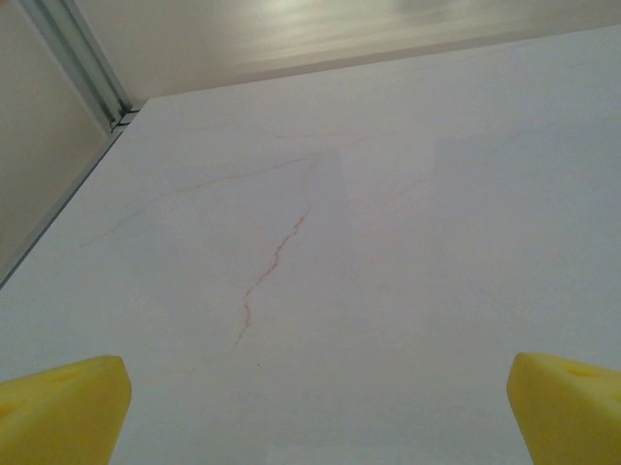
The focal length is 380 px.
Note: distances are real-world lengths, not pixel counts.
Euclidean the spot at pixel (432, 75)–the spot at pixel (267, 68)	0.186 meters
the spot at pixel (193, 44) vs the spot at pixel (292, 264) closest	the spot at pixel (292, 264)
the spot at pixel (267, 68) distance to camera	0.435 meters
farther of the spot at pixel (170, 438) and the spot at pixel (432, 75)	the spot at pixel (432, 75)
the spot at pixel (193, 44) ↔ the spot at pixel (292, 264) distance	0.322 meters
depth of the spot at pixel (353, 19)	0.389 meters
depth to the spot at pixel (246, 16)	0.397 meters
